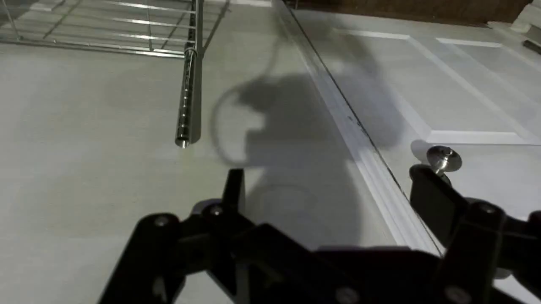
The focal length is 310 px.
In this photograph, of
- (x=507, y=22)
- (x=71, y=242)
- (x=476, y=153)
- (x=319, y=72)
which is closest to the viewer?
(x=71, y=242)

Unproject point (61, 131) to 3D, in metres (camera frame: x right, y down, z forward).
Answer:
(-0.303, -0.032, 0.447)

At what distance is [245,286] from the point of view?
100 millimetres

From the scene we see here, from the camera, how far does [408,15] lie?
1262mm

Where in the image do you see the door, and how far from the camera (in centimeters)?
[465,97], 78.4 centimeters

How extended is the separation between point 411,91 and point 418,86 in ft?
0.151

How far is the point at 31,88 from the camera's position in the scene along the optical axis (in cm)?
50.6

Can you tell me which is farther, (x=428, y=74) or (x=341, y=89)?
(x=428, y=74)

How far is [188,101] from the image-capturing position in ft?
1.638

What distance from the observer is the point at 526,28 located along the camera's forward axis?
4.206ft

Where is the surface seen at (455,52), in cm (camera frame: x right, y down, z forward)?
(61.1, -33.7, 103.5)

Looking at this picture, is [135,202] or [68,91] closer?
[135,202]

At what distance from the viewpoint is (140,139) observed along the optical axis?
0.462 m

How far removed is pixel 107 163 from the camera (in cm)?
41.9

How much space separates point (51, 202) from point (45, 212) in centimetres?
1.4

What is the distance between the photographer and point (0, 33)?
1.979 ft

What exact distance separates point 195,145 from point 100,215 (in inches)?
6.39

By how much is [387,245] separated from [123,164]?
368mm

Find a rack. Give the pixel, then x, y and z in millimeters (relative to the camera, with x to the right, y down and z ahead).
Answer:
(186, 101), at (-138, -83, 497)
